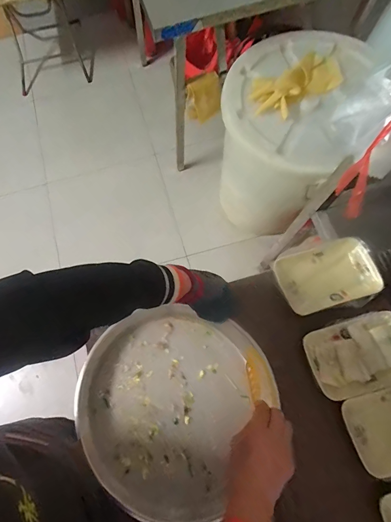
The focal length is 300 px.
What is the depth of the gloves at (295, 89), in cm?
91.4
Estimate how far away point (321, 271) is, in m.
0.58
